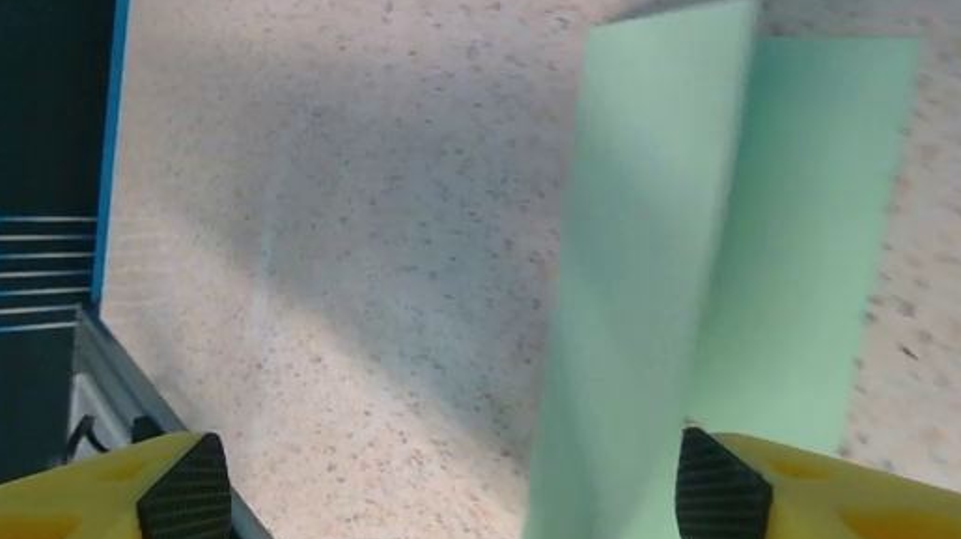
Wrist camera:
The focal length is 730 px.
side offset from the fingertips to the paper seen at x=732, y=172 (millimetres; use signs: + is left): -80
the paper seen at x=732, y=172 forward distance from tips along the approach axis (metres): 0.121
